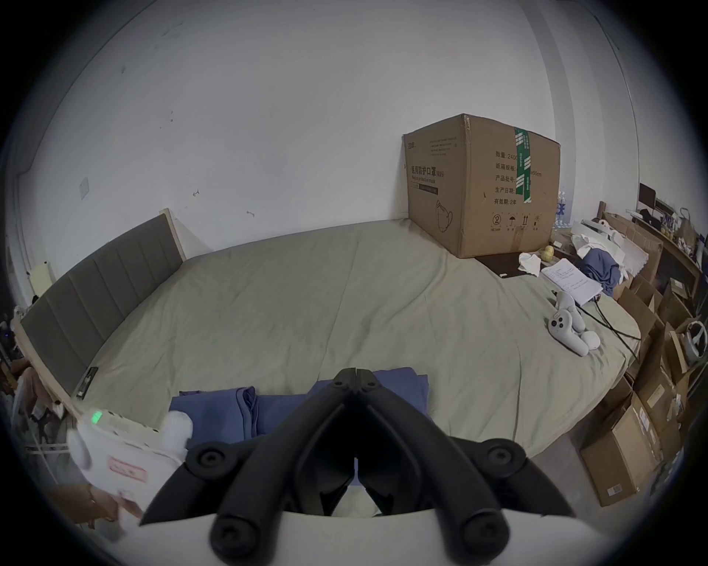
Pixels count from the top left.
What is the depth value of the surface at (245, 348) (cm)? Roughly is fine. About 42 centimetres
Which one is deeper in the image, the surface at (301, 275) or the surface at (414, 116)? The surface at (414, 116)
Pick the nearer of the surface at (376, 284) and the surface at (321, 180). The surface at (376, 284)
